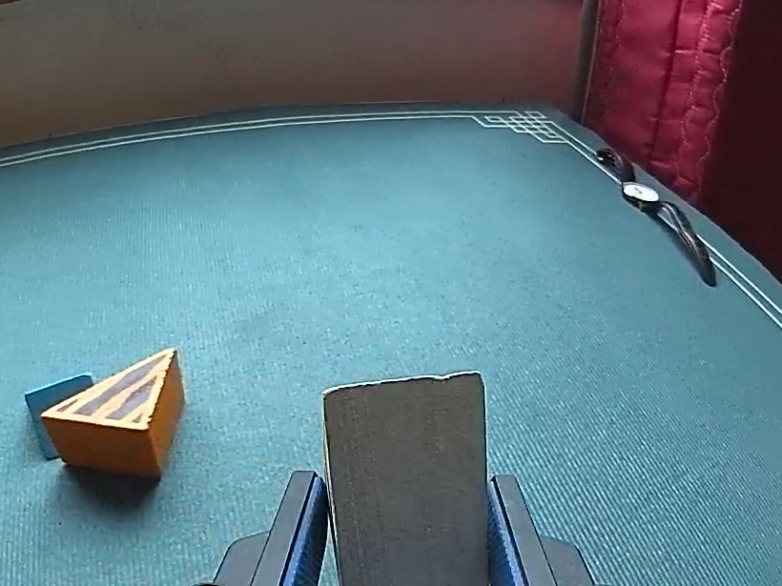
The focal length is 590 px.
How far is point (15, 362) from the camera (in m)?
0.230
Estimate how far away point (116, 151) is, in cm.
39.2
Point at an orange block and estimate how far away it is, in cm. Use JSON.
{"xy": [120, 423], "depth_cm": 18.0}
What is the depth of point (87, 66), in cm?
41.6
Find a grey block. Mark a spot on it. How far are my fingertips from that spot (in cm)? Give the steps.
Where the fingertips would meet: pixel (398, 488), depth ≈ 13.1 cm
Grey block: pixel (406, 466), depth ≈ 10.3 cm
Ahead = object depth − fingertip depth = 10.3 − 13.1 = -2.8 cm
Right of the fingertips ≈ 0.2 cm
Down from the fingertips ≈ -1.1 cm
Distance = √(ahead² + right² + down²) = √((-2.8)² + 0.2² + (-1.1)²) = 3.0 cm
